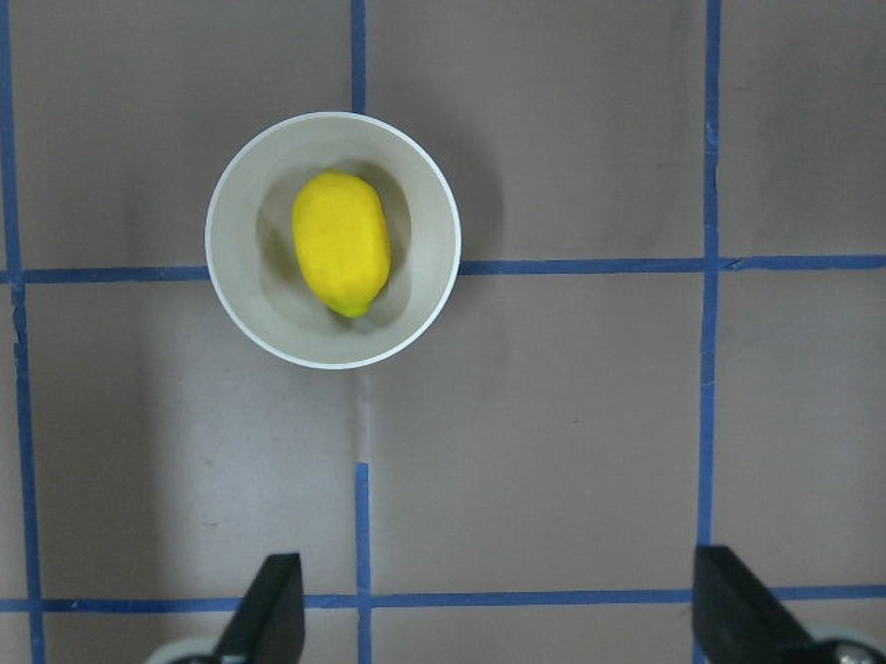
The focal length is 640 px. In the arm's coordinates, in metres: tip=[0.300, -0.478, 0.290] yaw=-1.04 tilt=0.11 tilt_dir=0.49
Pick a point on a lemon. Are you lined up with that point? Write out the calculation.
Lemon: at (339, 228)
Going straight down, the gripper lands at: (463, 411)
Error right in the image ≈ -0.074 m
Error up in the image ≈ 0.122 m
Image right, in the arm's axes = (cos(yaw), sin(yaw)) = (cos(-1.04), sin(-1.04)) = (0.506, -0.862)
Image up, in the arm's axes = (-sin(yaw), cos(yaw)) = (0.862, 0.506)
Move = error right × image right + error up × image up = -0.074 × (0.506, -0.862) + 0.122 × (0.862, 0.506) = (0.068, 0.126) m
Target = tip + move = (0.300, -0.478) + (0.068, 0.126) = (0.368, -0.352) m
Distance to move = √(0.068² + 0.126²) = 0.143 m
Lined up (within 0.02 m)? 0.143 ≥ 0.02, so no
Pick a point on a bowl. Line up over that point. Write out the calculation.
Bowl: at (259, 287)
Going straight down, the gripper lands at: (463, 411)
Error right in the image ≈ -0.132 m
Error up in the image ≈ 0.090 m
Image right, in the arm's axes = (cos(yaw), sin(yaw)) = (cos(-1.04), sin(-1.04)) = (0.506, -0.862)
Image up, in the arm's axes = (-sin(yaw), cos(yaw)) = (0.862, 0.506)
Move = error right × image right + error up × image up = -0.132 × (0.506, -0.862) + 0.090 × (0.862, 0.506) = (0.011, 0.159) m
Target = tip + move = (0.300, -0.478) + (0.011, 0.159) = (0.311, -0.319) m
Distance to move = √(0.011² + 0.159²) = 0.159 m
Lined up before the move (within 0.02 m)? 0.159 ≥ 0.02, so no
